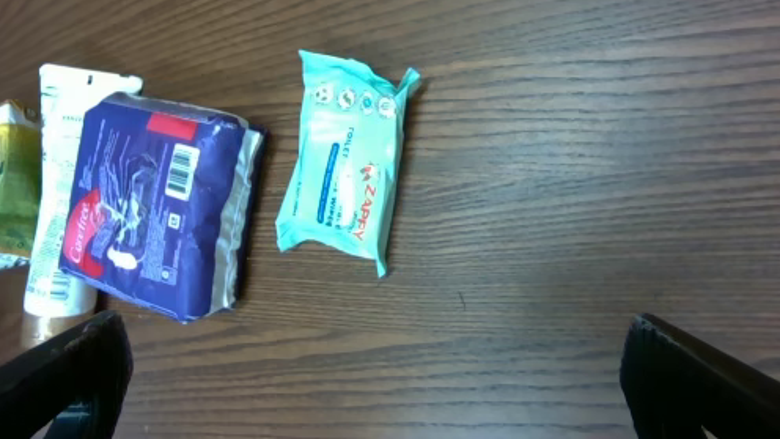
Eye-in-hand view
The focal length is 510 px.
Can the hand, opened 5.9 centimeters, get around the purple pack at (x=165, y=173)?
No
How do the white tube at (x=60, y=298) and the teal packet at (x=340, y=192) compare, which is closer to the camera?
The teal packet
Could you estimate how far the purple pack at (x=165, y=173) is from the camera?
31.6 centimeters
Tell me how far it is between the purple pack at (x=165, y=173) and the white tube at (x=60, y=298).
14.6 centimeters
